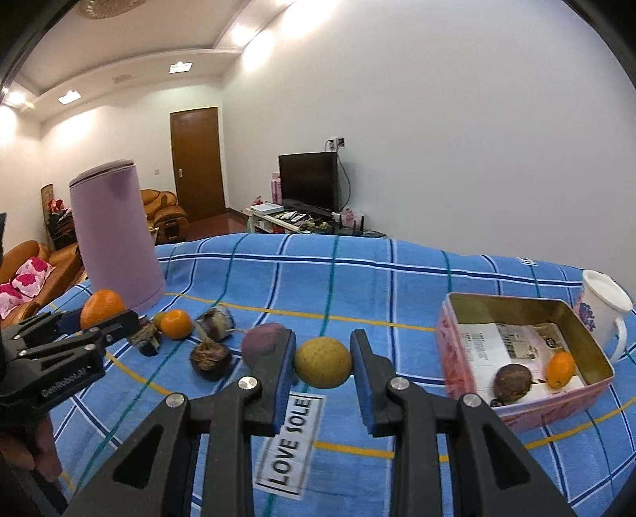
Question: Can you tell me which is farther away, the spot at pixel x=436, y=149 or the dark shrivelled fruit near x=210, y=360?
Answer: the spot at pixel x=436, y=149

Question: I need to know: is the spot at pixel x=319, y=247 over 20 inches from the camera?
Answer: no

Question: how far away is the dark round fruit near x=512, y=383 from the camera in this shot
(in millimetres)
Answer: 146 millimetres

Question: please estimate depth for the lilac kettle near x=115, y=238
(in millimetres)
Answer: 247 millimetres

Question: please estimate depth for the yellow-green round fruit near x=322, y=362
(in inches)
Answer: 4.0 inches

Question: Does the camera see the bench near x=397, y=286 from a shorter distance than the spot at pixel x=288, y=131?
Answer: yes

